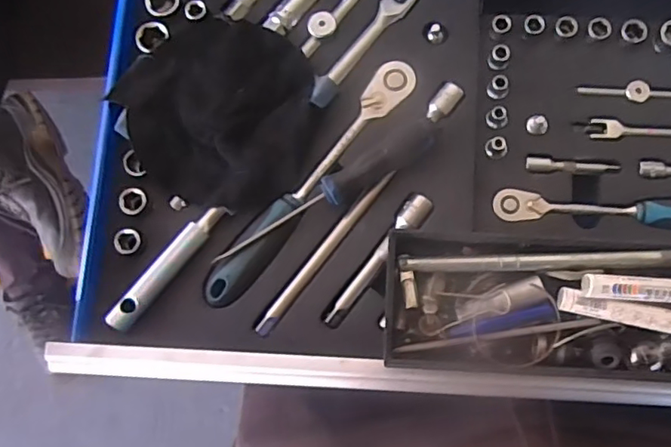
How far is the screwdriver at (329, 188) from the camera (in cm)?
42.2
